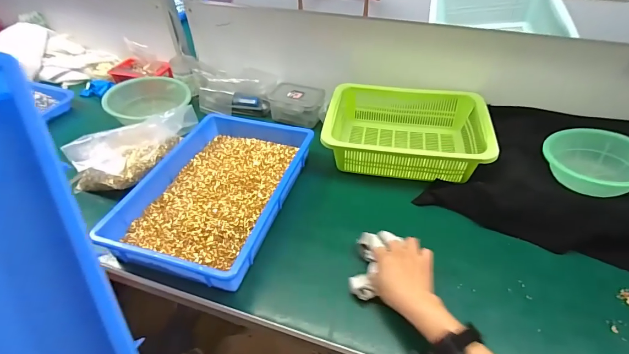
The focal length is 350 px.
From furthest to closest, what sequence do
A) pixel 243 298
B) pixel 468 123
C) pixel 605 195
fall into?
pixel 468 123, pixel 605 195, pixel 243 298

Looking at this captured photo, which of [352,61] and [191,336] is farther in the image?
[191,336]

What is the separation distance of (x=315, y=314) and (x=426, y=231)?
0.239 meters

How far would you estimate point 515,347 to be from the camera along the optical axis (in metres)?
0.443

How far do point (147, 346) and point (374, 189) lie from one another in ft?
3.167

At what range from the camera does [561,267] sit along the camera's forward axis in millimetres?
534

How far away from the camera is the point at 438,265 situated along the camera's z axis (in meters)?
0.553

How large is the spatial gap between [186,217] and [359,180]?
1.086ft

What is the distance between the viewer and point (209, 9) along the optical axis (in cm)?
85.5

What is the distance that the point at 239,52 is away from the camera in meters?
0.914

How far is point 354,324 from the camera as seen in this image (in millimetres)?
479

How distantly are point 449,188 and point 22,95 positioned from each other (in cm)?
61.3

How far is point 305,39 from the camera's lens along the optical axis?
0.971m

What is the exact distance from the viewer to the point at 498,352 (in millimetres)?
442

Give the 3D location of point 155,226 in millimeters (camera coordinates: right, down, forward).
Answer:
(-263, 83, 585)

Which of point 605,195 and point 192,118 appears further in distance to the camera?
point 192,118

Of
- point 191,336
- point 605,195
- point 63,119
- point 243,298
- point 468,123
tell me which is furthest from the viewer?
point 191,336

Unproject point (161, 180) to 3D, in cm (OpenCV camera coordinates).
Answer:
(-28.0, 0.8, 65.0)

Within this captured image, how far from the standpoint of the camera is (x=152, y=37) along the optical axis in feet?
3.061

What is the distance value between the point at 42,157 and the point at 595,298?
2.259 ft

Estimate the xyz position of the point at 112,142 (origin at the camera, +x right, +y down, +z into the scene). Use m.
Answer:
(-0.372, -0.063, 0.657)

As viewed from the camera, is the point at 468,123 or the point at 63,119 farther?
the point at 63,119

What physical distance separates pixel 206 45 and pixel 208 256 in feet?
1.944
